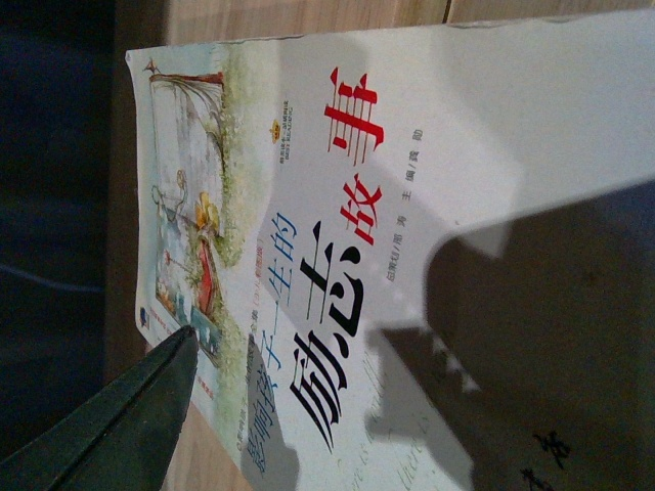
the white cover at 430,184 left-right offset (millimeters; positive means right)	11
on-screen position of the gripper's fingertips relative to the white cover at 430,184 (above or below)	below
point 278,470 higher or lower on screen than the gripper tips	lower
